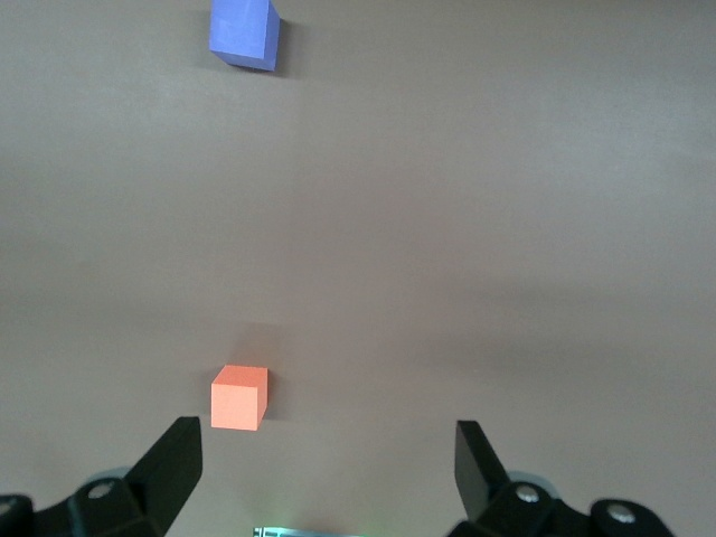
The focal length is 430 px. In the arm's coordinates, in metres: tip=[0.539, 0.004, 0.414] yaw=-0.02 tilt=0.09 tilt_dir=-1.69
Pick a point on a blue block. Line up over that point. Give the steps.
Blue block: pixel (244, 25)
Spot straight below the gripper: (352, 250)
Offset right in the image ≈ -0.110 m
Offset up in the image ≈ 0.255 m
Image right, in the arm's axes = (cos(yaw), sin(yaw)) = (cos(-0.02), sin(-0.02)) = (1.000, -0.020)
Image up, in the arm's axes = (-sin(yaw), cos(yaw)) = (0.020, 1.000)
Move = offset right · image right + offset up · image up = -0.110 · (1.000, -0.020) + 0.255 · (0.020, 1.000) = (-0.105, 0.257) m
Goal = tip + move = (0.539, 0.004) + (-0.105, 0.257) = (0.434, 0.261) m
Distance to move = √((-0.105)² + 0.257²) = 0.278 m
Lined up before moving (within 0.02 m)? 0.278 ≥ 0.02, so no
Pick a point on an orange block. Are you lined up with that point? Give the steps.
Orange block: pixel (239, 388)
Spot straight below the gripper: (352, 250)
Offset right in the image ≈ -0.146 m
Offset up in the image ≈ -0.170 m
Image right, in the arm's axes = (cos(yaw), sin(yaw)) = (cos(-0.02), sin(-0.02)) = (1.000, -0.020)
Image up, in the arm's axes = (-sin(yaw), cos(yaw)) = (0.020, 1.000)
Move = offset right · image right + offset up · image up = -0.146 · (1.000, -0.020) + (-0.170) · (0.020, 1.000) = (-0.149, -0.167) m
Goal = tip + move = (0.539, 0.004) + (-0.149, -0.167) = (0.390, -0.163) m
Distance to move = √((-0.149)² + (-0.167)²) = 0.224 m
Lined up (within 0.02 m)? 0.224 ≥ 0.02, so no
